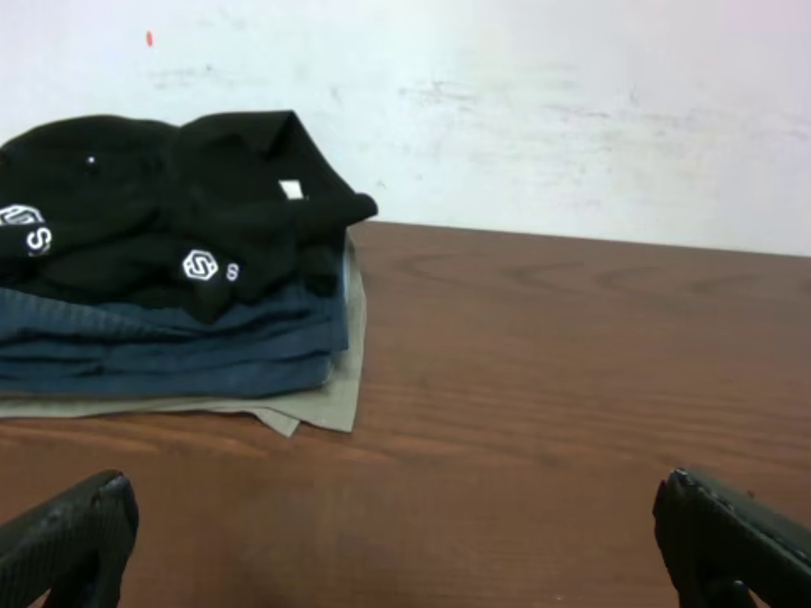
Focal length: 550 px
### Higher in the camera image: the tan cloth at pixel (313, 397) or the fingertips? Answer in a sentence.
In the camera image, the tan cloth at pixel (313, 397) appears higher than the fingertips.

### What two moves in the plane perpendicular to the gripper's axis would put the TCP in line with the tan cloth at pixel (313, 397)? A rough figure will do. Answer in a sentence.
The alignment correction needed for the tan cloth at pixel (313, 397) in the gripper's frame is 5 centimeters to the left and 13 centimeters down.

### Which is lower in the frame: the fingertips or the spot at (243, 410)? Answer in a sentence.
The fingertips are lower in the frame.

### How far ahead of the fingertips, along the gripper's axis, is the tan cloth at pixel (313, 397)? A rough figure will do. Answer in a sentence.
The gripper's remaining advance to be level with the tan cloth at pixel (313, 397) is 21 centimeters.

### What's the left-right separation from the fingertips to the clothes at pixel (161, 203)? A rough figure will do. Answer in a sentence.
The TCP must translate sideways to align with the clothes at pixel (161, 203), by 14 centimeters to the left.

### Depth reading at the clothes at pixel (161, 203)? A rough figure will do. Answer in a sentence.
Relative to the camera, the clothes at pixel (161, 203) sit at a depth of 32 centimeters.

